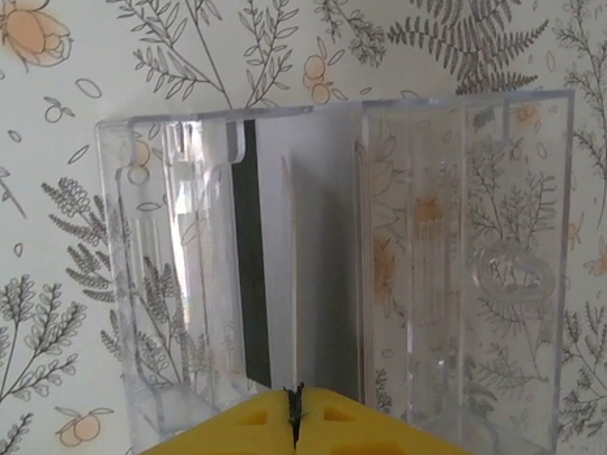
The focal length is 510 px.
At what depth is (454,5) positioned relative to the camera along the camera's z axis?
0.228 m

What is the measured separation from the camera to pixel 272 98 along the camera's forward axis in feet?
0.636

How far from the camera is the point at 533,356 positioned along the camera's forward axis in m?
0.292

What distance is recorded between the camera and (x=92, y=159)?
167 mm

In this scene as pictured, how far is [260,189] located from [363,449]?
0.311 ft

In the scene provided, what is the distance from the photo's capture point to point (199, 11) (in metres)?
0.176

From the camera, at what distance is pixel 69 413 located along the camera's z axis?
0.175 m

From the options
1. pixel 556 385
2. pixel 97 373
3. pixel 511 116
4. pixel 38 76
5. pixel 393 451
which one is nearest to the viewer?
pixel 393 451

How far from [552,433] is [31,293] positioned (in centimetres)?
30.0

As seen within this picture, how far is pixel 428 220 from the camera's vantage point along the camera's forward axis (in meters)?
0.239

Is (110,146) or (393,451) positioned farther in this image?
(110,146)

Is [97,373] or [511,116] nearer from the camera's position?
[97,373]

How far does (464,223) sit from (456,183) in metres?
0.021

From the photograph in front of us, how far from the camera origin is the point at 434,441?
72 mm

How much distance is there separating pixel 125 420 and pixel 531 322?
8.59 inches

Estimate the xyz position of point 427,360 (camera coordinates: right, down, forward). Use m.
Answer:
(0.061, 0.065, 0.252)

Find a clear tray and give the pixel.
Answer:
(153,288)

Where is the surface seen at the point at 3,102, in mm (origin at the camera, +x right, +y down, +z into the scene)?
(-92, -38, 152)
